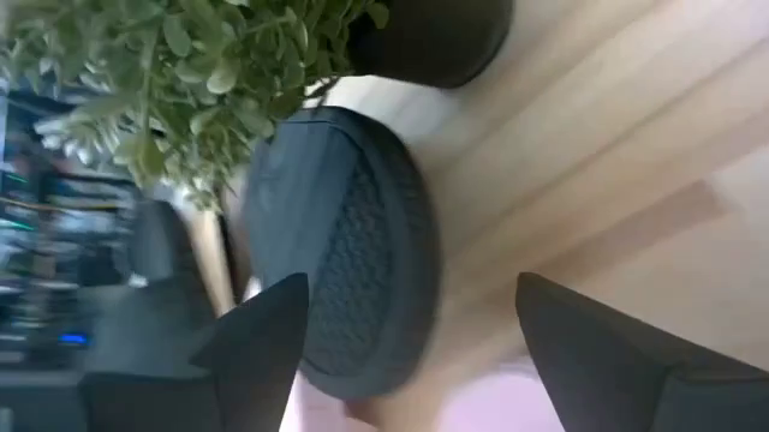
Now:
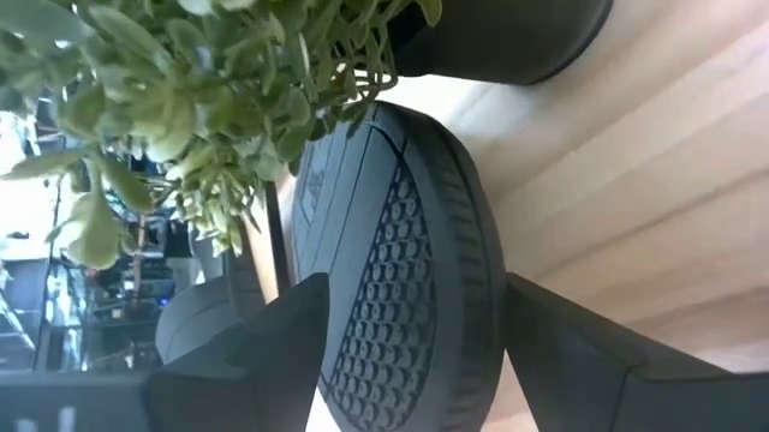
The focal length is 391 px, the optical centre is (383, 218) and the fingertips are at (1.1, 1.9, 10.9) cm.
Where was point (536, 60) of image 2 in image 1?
[456, 67]
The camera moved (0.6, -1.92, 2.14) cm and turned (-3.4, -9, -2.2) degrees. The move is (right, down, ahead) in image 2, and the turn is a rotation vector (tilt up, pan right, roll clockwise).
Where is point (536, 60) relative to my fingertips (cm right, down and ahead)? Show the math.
Same point in image 1: (456, 67)
Lens distortion: small
Without the rotation = (456, 67) rotated by (3.4, 9, 2.2) degrees = (532, 36)
Shift in y = 36 − 60 = -24 px
Pixels from centre = 36 − 218 = -182 px
Depth = (focal length × move down − pixels from centre × move ahead) / shift = (391 × (-1.92) − (-182) × 2.14) / (-24) = (-750.72 − (-389.48)) / (-24) = -361.24 / (-24) = 15.1 cm
Right of the camera = (x − centre x) × depth / focal length = (536 − 383) × 15.1 / 391 = 5.9 cm
Down from the camera = (y − centre y) × depth / focal length = (60 − 218) × 15.1 / 391 = -6.1 cm
Offset = (right, down, depth) − fingertips = (5.9, -6.1, 15.1) − (1.1, 1.9, 10.9) = (4.8, -8.0, 4.2) cm
Would closing now pinch that exact spot? no
